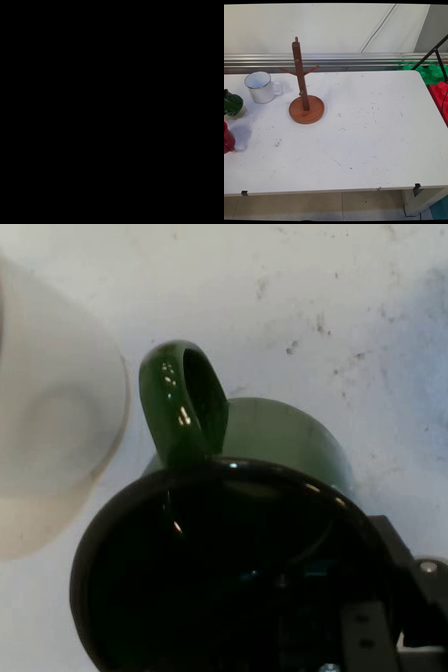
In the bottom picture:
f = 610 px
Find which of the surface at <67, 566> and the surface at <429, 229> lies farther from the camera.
The surface at <67, 566>.
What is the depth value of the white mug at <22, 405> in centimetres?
Approximately 22.9 cm.
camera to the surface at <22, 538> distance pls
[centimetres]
Approximately 31.1 cm.
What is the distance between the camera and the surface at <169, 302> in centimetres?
Approximately 29.9 cm.
